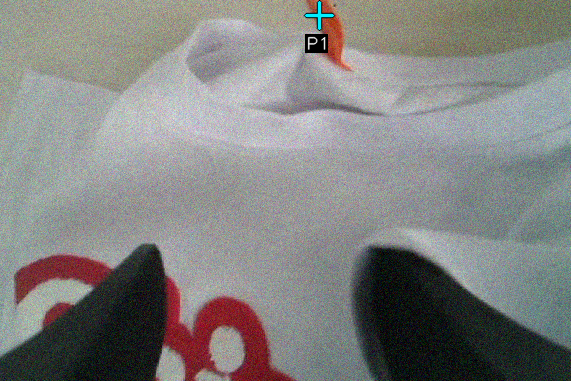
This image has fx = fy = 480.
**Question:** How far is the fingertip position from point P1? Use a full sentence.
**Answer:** Right now, point P1 is 0.080 meters from the gripper tips.

